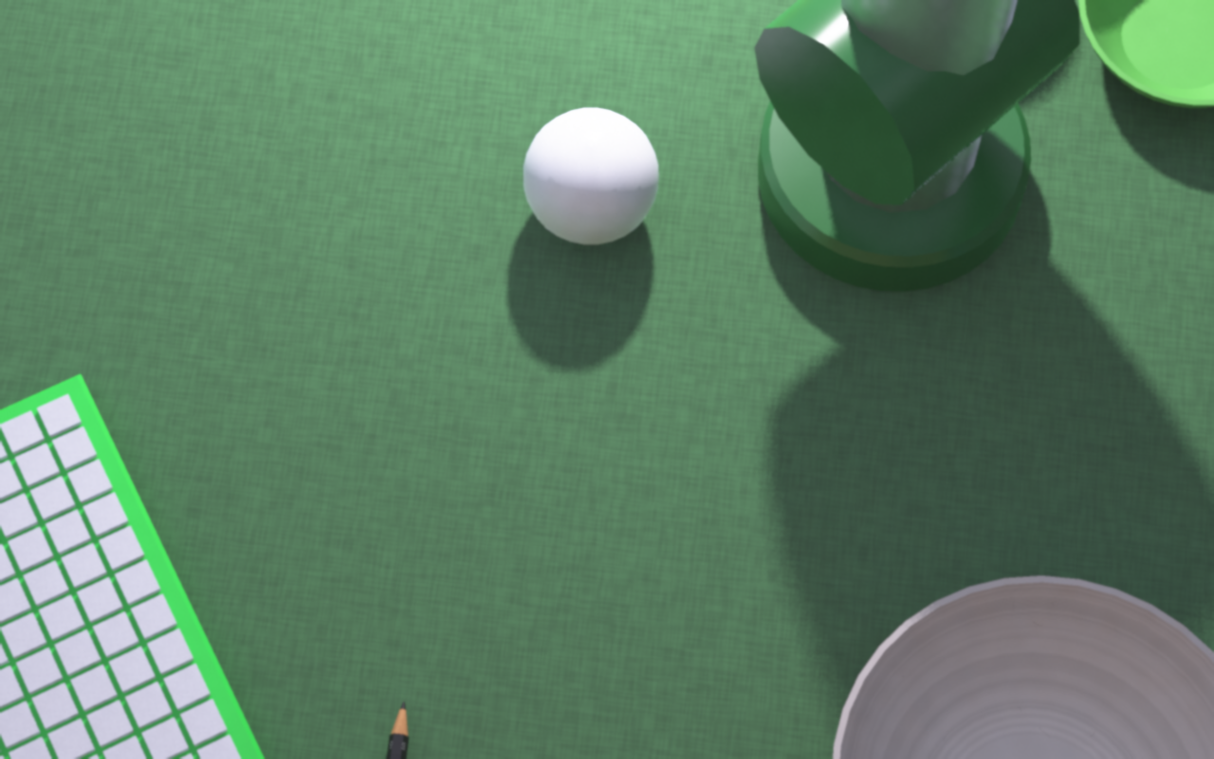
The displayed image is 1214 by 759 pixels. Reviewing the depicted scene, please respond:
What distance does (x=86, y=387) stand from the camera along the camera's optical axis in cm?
127.0

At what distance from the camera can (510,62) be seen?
1.360 metres

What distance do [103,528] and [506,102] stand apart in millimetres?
303

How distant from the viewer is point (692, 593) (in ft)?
4.070

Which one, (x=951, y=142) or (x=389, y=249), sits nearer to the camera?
(x=951, y=142)

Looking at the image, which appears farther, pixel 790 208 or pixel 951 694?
pixel 790 208

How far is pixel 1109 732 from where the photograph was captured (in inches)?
47.49

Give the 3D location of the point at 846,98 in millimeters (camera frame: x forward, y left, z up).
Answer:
(1179, -107, 126)

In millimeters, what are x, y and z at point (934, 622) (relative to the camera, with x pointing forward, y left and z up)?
(1183, -147, -109)

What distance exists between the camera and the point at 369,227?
1.320 metres

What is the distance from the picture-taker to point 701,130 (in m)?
1.343

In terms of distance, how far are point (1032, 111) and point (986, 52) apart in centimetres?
18.7

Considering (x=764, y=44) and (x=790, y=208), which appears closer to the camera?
(x=764, y=44)

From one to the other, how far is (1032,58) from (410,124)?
330mm

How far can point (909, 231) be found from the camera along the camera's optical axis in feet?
4.201

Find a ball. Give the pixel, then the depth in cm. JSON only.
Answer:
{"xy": [591, 176], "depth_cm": 126.1}

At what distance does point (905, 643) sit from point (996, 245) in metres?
0.231

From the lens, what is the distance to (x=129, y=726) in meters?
1.195
